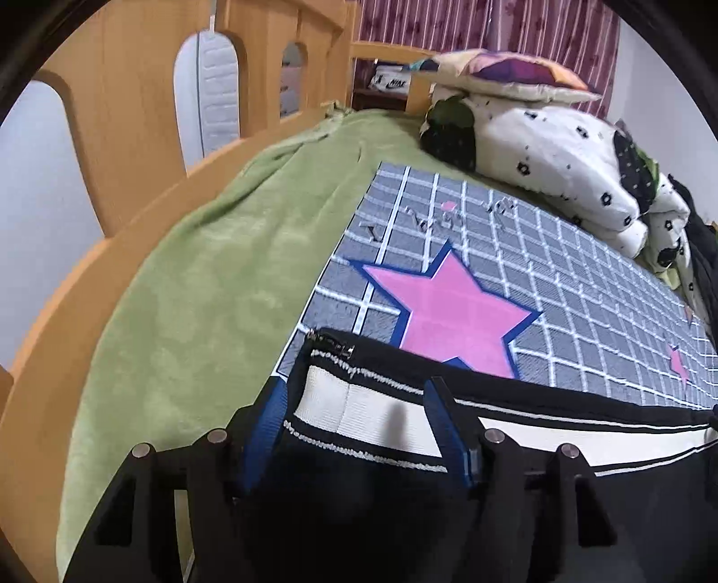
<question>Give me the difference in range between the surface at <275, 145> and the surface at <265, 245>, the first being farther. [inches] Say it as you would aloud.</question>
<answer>five inches</answer>
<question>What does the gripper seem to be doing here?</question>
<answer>Handling fabric on a bed</answer>
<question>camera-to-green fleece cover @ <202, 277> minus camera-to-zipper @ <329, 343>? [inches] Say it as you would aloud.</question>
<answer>two inches</answer>
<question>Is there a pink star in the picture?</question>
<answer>Yes, a large one with a blue outline</answer>
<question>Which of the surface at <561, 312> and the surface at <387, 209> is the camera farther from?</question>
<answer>the surface at <387, 209></answer>
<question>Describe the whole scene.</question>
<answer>A two-fingered black gripper with blue pads is over a bed with a light wooden frame and a green cover. In front of it lies a black, white and grey checked fabric item decorated with pink stars. A pillow and bedding with a black-and-white flower pattern are piled at the far end, near patterned curtains.</answer>
